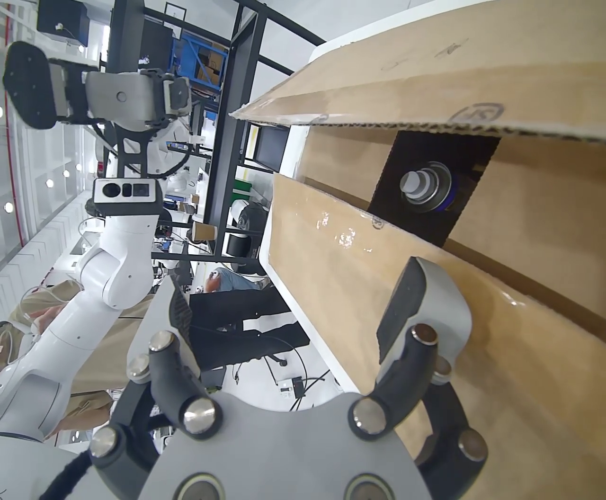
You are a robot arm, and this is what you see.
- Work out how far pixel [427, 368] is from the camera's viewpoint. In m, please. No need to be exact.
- I'd estimate 0.06 m.
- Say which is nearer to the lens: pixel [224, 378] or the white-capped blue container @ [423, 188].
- Looks like the white-capped blue container @ [423, 188].
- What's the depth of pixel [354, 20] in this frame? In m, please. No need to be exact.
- Maybe 1.23 m.
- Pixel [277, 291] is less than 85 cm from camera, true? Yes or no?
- no
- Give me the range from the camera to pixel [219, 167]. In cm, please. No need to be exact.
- I'd estimate 92 cm.
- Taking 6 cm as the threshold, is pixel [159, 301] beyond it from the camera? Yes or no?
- yes
